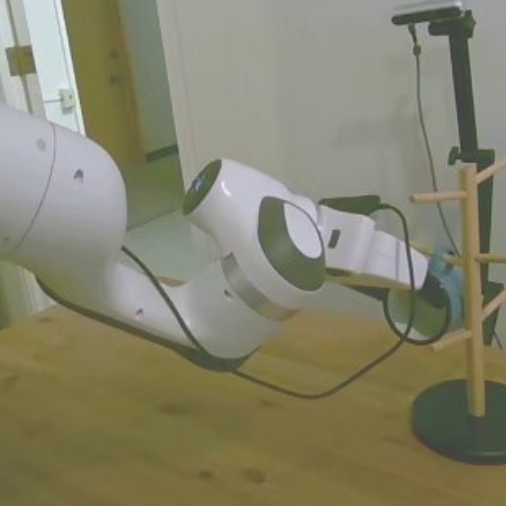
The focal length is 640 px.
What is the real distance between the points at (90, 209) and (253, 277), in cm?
16.9
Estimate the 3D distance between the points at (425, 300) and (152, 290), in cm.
32.7
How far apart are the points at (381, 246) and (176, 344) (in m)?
0.244
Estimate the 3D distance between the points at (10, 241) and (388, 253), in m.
0.382
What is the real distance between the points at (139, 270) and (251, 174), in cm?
15.5
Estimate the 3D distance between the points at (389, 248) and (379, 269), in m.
0.025
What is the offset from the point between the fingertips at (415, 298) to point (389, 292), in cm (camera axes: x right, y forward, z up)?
-2.5, 3.2, 0.4
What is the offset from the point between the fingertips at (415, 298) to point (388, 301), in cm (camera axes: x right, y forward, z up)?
-2.8, 3.0, -0.9
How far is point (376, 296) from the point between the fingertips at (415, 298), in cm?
5.0
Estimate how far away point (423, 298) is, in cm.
75.3
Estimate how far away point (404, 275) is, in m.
0.672
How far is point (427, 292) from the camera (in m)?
0.752
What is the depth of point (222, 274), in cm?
61.2
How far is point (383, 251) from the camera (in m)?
0.669
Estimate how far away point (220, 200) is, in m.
0.627
